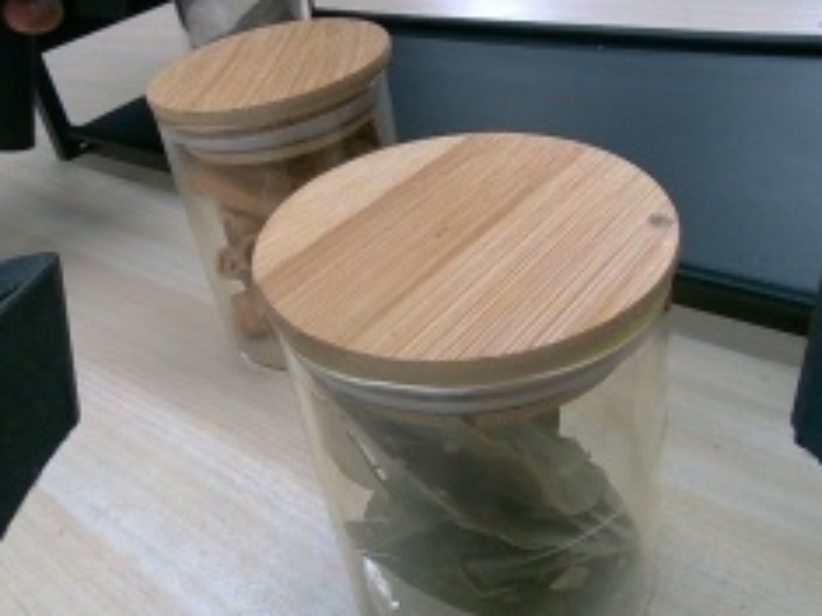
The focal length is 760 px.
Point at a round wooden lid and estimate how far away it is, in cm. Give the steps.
Location: (466, 257)
Endpoints: (253, 262), (673, 262)
Size in pixels = 673 - 253 = 420 px
Actual size ≈ 6.9 cm
Distance from the camera = focal length · actual size / size in pixels = 760 · 6.9 / 420 = 12.5 cm
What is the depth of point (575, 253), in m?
0.124
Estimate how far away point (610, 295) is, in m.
0.114
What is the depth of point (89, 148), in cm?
43.1
